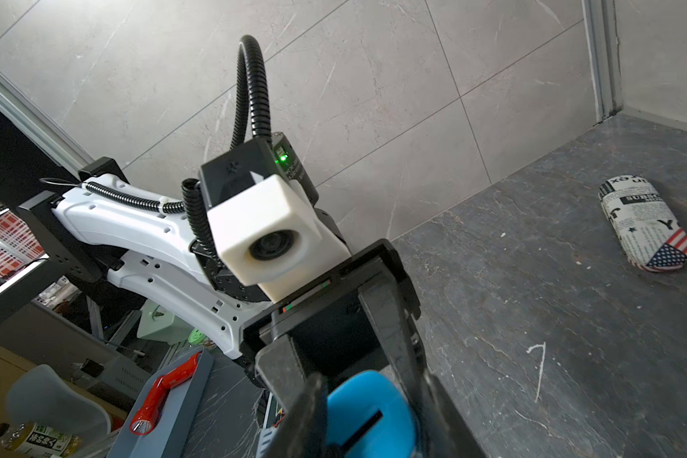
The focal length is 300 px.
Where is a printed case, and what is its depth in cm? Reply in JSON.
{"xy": [643, 223], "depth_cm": 37.0}
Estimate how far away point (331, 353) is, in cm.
17.4
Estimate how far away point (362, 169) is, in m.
0.681
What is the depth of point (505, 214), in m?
0.563
